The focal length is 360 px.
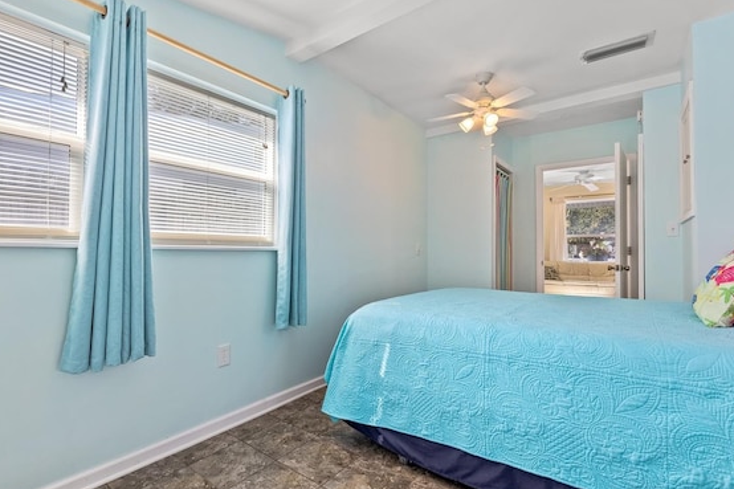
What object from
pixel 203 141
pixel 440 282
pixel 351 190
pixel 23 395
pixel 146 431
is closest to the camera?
pixel 23 395

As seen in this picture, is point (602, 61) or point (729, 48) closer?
point (729, 48)

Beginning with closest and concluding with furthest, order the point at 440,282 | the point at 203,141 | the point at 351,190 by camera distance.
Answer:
the point at 203,141, the point at 351,190, the point at 440,282

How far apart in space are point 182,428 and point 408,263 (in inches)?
100

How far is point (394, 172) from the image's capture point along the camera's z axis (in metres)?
3.59

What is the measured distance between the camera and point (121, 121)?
1.52 meters

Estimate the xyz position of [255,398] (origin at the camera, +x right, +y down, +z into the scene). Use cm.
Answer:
(-72, 98, 221)

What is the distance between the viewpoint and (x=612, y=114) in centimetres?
366

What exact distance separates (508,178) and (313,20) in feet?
9.93

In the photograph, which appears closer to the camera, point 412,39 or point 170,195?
point 170,195

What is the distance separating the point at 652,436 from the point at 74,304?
2.17 m

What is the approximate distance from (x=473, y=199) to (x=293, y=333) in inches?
96.0

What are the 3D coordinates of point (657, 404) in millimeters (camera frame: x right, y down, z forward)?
(926, 515, 1179)

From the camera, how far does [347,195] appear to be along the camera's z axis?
2.97 meters

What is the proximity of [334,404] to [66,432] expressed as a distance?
1169mm

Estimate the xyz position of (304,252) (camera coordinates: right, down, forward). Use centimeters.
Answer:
(-43, 6, 237)

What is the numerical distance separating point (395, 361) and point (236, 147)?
158cm

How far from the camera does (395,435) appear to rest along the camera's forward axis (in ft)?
5.56

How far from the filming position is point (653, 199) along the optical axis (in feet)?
9.99

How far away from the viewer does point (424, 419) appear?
5.18 ft

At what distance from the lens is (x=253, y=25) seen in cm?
223

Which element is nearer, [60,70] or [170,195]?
[60,70]

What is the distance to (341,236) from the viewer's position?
114 inches
